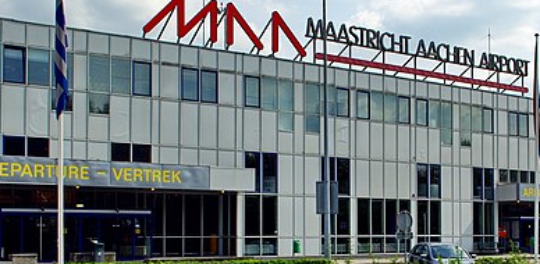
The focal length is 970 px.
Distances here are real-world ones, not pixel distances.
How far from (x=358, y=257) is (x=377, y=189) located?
209 inches

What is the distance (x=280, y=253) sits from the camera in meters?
49.4

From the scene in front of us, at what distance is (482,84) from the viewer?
2380 inches

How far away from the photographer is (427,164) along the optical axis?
186 ft

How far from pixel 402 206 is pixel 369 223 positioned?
2.85m

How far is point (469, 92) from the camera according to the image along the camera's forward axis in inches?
2342

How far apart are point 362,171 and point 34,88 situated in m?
18.7

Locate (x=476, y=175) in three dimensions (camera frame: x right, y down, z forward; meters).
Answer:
(12.72, 2.70, 59.20)

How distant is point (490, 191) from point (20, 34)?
101 feet

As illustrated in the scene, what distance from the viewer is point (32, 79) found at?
1704 inches

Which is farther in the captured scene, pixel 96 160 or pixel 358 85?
pixel 358 85

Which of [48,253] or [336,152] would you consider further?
[336,152]

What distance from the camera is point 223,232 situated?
48.6 meters

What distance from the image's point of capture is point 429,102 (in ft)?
188

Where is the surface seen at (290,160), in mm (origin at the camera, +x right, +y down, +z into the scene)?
(1055, 1480, 50479)

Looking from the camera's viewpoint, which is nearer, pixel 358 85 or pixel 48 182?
pixel 48 182

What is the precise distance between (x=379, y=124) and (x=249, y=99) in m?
8.76

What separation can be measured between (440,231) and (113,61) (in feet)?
73.4

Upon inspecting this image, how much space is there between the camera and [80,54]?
146ft

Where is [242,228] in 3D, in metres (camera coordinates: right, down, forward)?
(-1.33, 4.78, 48.26)

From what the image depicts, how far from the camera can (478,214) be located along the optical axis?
59.4 meters
